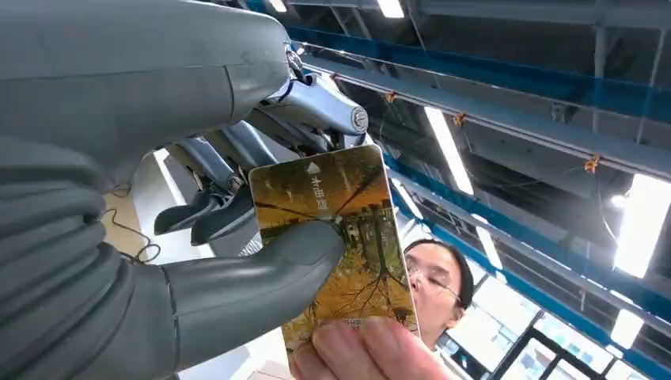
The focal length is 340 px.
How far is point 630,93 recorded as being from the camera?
6.604 feet

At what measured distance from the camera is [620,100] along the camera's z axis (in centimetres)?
201.9
